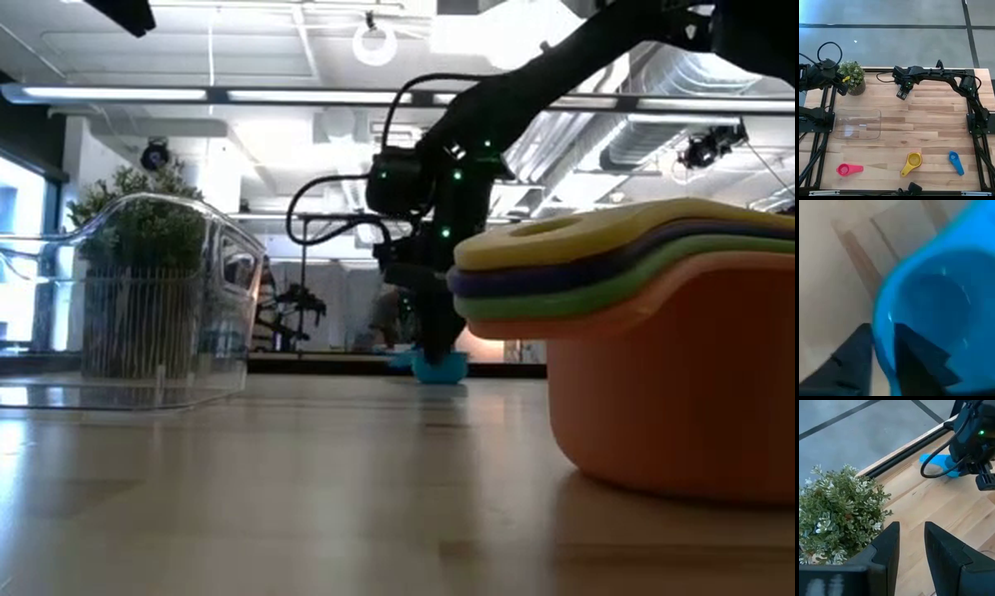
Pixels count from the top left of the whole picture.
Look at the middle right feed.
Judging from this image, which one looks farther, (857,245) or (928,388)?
(857,245)

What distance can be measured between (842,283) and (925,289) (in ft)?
0.131

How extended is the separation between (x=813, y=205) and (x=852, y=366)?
0.083m

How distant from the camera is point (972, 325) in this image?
12.7 centimetres

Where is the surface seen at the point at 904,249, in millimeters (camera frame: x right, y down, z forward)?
(3, -24, 128)

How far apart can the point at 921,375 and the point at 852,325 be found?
62 mm

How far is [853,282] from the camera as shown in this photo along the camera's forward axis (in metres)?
0.126

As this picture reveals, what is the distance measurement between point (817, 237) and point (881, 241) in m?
0.031

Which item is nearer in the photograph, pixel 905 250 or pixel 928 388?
pixel 928 388

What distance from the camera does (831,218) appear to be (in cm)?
11.9

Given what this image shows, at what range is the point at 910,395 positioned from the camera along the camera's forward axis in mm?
85

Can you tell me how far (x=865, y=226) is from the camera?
12.3cm

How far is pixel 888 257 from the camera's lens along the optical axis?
0.417 feet

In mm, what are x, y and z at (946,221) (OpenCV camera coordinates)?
(24, -38, 130)

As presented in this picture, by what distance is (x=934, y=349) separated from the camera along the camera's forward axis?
8.3 centimetres

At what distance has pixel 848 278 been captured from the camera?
0.125 metres

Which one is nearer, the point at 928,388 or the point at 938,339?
the point at 928,388

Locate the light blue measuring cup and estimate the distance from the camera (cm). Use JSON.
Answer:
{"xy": [976, 297], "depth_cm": 12.4}
